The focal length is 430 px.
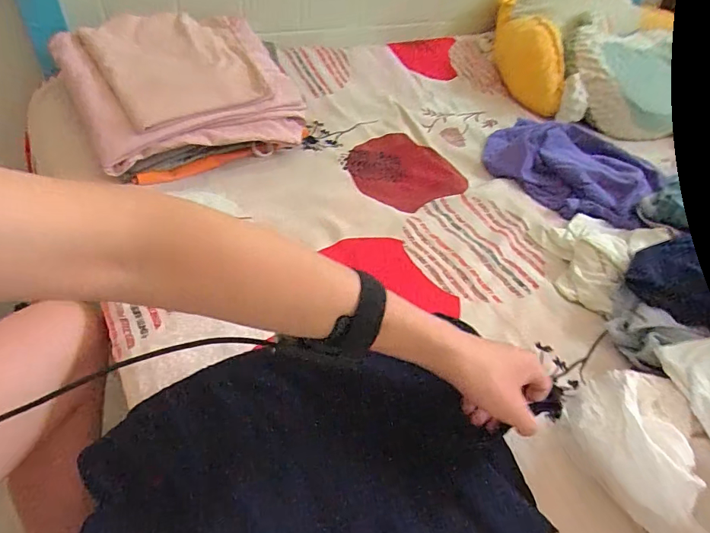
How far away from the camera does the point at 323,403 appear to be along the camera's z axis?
0.408 metres

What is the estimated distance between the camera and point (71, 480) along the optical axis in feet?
1.652

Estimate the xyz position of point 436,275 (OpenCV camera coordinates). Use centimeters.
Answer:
(11.5, 1.2, 61.1)

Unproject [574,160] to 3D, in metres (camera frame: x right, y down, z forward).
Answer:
(0.407, -0.196, 0.801)

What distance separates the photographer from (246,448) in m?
0.390

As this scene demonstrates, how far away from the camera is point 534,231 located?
69.4 centimetres

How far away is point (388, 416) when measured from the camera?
403 millimetres

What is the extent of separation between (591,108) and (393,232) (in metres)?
0.608

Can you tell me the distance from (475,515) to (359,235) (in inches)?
15.61

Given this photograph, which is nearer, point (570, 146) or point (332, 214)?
point (332, 214)

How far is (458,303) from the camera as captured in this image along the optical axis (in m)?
0.581

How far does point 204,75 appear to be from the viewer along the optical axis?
0.683 m

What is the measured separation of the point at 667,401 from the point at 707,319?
0.478 ft

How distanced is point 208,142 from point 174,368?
1.268 ft

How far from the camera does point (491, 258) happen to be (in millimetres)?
645

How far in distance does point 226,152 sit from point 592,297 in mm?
617

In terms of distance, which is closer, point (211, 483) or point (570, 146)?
point (211, 483)

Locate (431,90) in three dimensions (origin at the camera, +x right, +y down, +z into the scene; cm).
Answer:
(17.6, -40.6, 100.2)

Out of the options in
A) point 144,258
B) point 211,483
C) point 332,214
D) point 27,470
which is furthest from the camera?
point 332,214

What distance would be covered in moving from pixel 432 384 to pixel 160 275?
273 millimetres

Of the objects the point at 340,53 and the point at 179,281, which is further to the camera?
the point at 340,53

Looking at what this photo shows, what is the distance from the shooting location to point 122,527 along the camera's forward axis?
0.342 m

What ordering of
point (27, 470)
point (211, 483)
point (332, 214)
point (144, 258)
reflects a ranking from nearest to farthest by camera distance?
point (144, 258)
point (211, 483)
point (27, 470)
point (332, 214)
